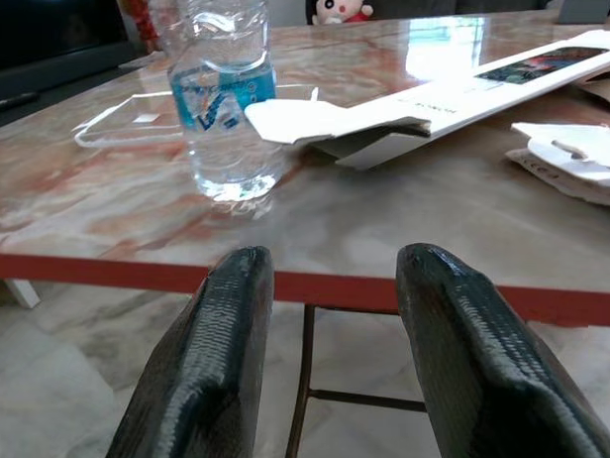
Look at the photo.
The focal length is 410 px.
Estimate, in the real 3D scene, the distance from the bottle at (225,101) to the point at (264,299). (Unit: centimeters) Number only.
=> 13.7
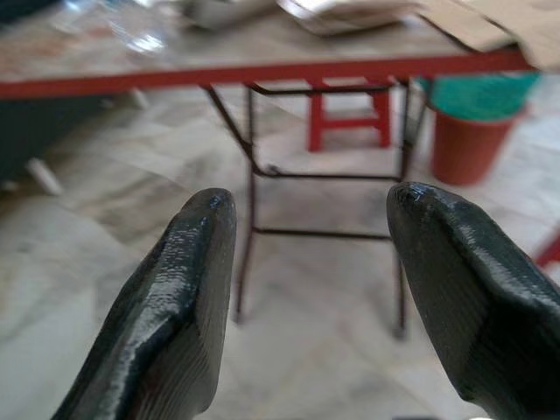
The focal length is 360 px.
Estimate, in the real 3D scene, the distance from the point at (506,62) to the point at (199,37). (Unit: centimeters) Number only.
=> 26.3
